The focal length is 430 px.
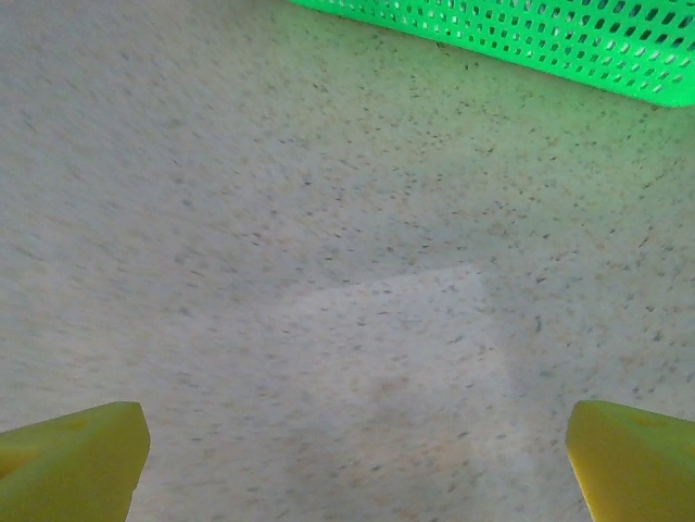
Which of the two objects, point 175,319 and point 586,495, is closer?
point 586,495

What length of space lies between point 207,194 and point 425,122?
141 mm

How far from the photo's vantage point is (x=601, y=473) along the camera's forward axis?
3.22 inches

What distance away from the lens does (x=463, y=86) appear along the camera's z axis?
27.1cm

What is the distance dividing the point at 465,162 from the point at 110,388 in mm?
236

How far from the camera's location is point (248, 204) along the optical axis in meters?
0.255

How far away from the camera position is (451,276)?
232mm

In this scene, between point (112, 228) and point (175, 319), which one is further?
point (112, 228)

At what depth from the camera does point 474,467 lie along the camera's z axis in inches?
7.92

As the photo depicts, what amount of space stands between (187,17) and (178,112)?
8.4 centimetres

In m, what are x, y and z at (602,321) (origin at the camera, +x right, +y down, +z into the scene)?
(0.131, 0.029, 0.218)

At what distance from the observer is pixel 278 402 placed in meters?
0.217

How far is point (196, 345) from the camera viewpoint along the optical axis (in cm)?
23.0

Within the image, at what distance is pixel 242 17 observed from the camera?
304mm

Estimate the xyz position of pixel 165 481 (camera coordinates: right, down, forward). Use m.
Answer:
(-0.091, 0.107, 0.209)

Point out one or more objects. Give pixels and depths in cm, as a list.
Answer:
- basket (521, 33): 23.5 cm

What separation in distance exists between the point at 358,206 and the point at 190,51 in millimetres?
172

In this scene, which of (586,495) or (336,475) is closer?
(586,495)
